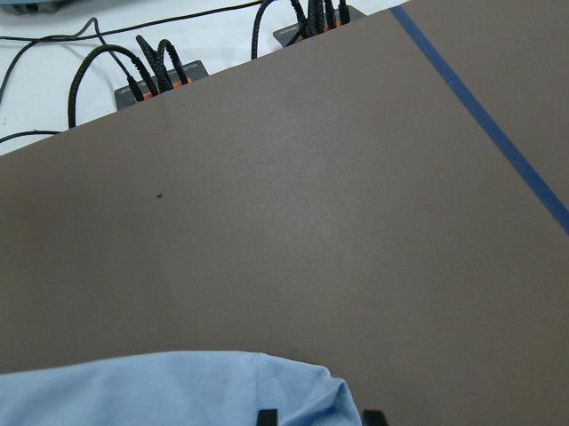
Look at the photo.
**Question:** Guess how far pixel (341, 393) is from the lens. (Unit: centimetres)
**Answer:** 20.1 centimetres

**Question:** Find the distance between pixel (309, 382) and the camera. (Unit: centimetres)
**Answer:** 21.1 centimetres

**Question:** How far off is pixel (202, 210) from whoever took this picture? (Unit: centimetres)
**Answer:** 26.0 centimetres

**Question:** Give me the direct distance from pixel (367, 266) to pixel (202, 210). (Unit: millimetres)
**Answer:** 108 millimetres

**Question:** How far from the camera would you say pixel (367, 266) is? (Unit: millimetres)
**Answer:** 239 millimetres

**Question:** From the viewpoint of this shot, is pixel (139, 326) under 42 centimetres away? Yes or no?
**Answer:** yes

